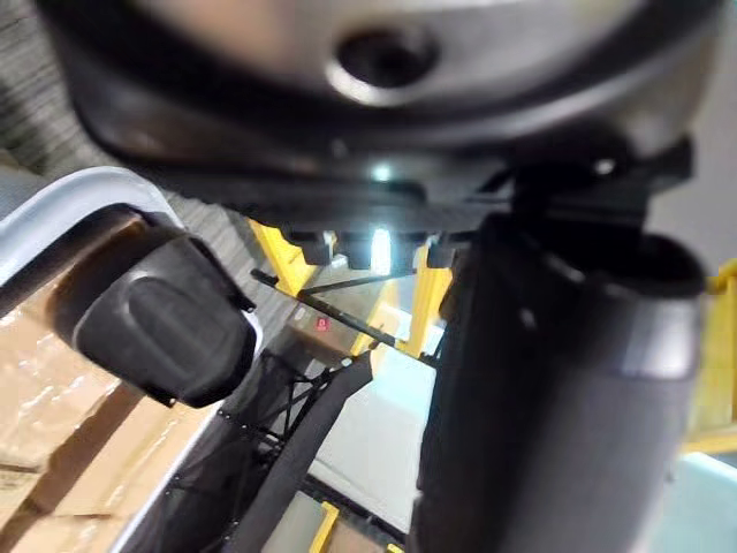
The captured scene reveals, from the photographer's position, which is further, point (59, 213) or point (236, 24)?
point (59, 213)

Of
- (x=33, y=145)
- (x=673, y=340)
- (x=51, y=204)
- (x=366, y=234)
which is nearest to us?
(x=673, y=340)

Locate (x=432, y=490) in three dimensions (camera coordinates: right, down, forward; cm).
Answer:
(0.9, 3.4, 6.1)

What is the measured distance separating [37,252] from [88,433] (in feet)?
0.640

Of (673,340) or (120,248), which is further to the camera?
(120,248)

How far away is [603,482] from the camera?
43 millimetres

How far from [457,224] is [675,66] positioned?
3.8 centimetres

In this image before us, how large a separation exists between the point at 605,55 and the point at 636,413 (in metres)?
0.042

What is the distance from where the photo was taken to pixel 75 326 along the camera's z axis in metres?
0.290

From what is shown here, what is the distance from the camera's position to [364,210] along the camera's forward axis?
0.211 ft

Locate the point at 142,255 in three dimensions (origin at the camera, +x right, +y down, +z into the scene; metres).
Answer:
(-0.220, -0.038, 0.315)

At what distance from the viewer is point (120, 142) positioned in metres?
0.050

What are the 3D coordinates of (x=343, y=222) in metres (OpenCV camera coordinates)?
(-0.008, -0.016, 0.073)

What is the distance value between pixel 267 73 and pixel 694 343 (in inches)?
2.38

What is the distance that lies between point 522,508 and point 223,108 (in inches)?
2.62

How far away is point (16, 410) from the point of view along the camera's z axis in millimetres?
274

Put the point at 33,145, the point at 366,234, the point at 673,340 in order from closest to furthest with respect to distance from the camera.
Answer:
the point at 673,340 < the point at 366,234 < the point at 33,145

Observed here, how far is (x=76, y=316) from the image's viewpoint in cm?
28.8

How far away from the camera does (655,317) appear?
0.038 meters

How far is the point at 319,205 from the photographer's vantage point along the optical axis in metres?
0.062

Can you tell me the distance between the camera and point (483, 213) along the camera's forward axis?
6.3cm

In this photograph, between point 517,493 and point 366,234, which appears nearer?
point 517,493

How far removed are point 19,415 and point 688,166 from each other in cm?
42.8
